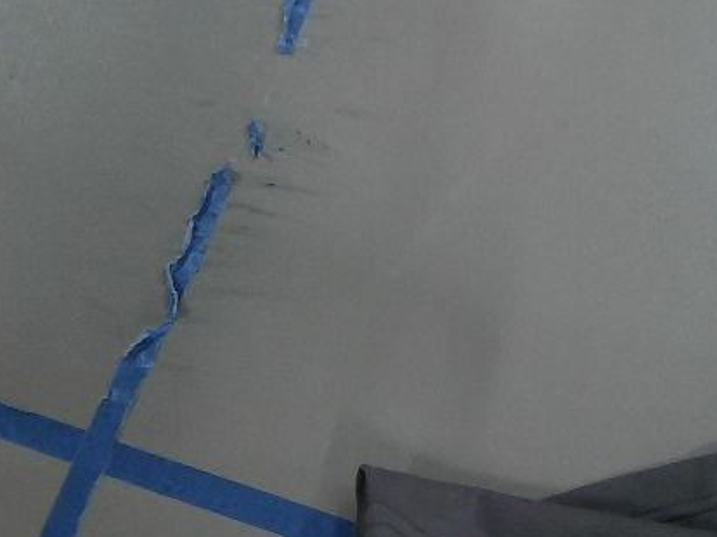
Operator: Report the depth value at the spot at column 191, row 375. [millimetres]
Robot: 259
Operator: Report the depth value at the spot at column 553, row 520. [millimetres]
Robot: 243
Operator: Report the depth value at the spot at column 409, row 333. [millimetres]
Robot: 261
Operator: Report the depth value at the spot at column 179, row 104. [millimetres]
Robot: 284
